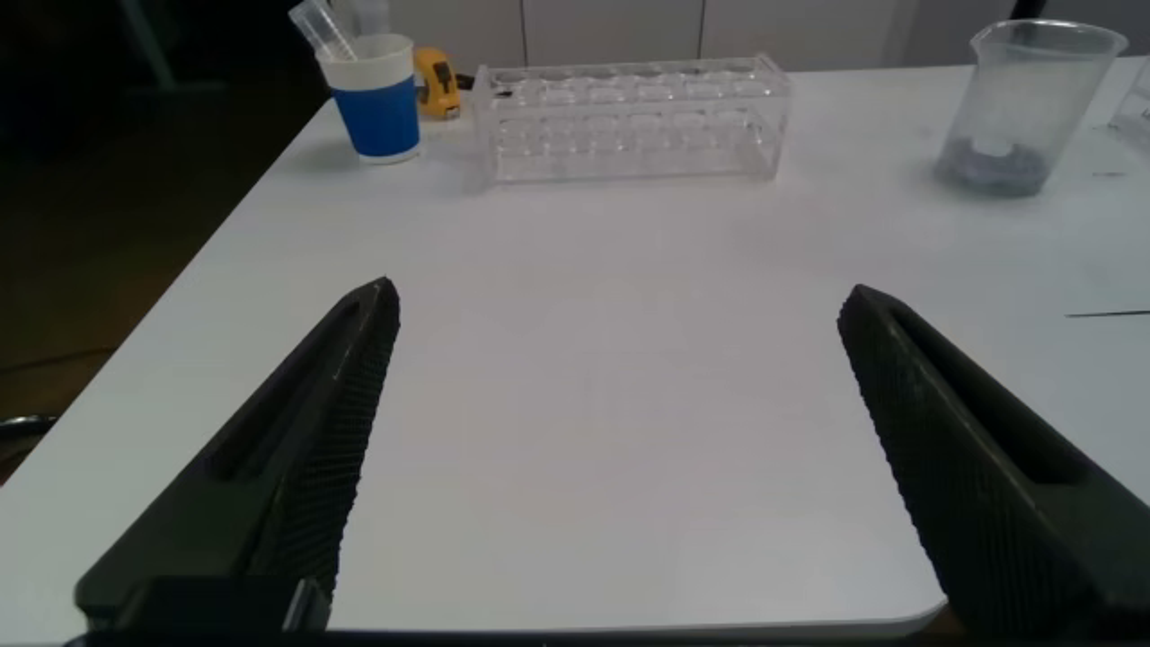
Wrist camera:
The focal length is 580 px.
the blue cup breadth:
64 millimeters
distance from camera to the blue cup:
462 millimeters
